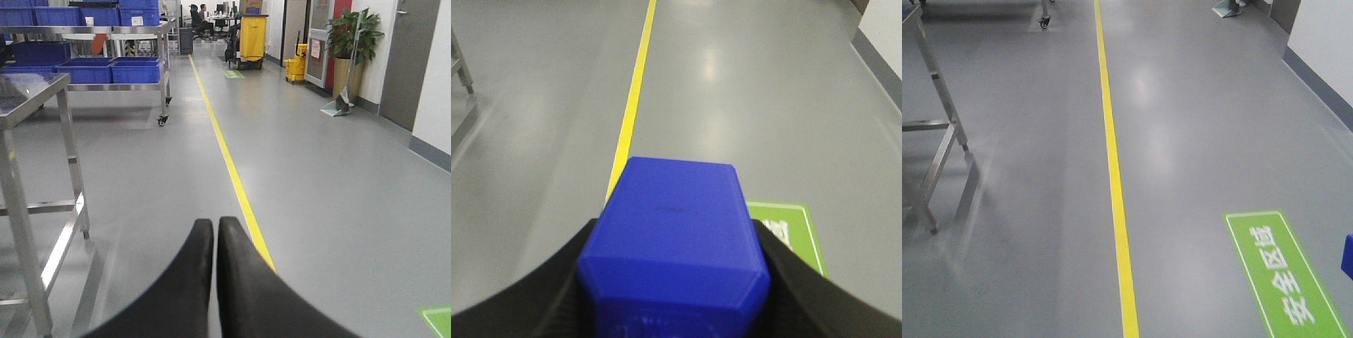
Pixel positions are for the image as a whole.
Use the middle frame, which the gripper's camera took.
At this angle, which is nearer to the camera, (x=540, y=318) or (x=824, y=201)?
(x=540, y=318)

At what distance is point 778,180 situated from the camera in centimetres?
151.9

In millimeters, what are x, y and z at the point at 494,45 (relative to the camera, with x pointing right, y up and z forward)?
(-1113, 694, 2169)

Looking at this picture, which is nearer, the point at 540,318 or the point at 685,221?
the point at 540,318

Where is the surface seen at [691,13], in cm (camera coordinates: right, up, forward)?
(11.9, 114.1, 275.9)

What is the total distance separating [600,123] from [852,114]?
1342 millimetres

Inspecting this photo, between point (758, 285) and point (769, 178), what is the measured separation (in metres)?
1.487

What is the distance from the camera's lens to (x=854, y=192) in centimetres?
150.3

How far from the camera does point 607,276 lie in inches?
3.34

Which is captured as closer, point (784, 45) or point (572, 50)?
point (572, 50)

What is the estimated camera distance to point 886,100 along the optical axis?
2044 mm

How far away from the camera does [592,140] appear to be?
5.303 ft

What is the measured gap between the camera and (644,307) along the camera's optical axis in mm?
81

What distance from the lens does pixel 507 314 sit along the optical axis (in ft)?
0.227

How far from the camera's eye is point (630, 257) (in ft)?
0.290

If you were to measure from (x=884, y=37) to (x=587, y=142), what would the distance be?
74.32 inches

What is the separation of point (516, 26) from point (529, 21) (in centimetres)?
11.7
